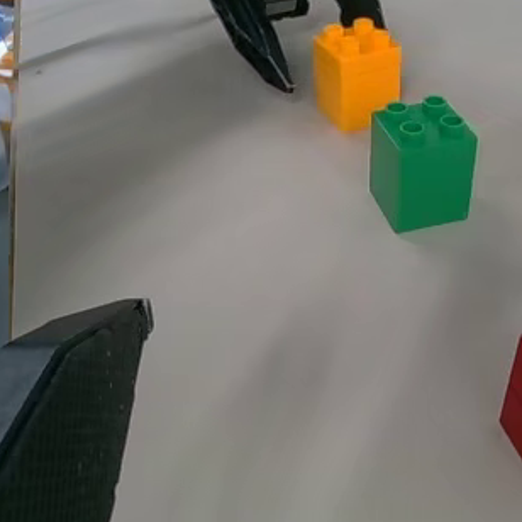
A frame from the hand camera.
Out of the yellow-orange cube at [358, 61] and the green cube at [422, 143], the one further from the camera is the yellow-orange cube.
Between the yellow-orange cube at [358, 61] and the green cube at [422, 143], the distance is 76 mm.
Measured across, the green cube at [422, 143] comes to 41 mm.
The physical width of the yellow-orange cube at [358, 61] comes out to 41 mm.
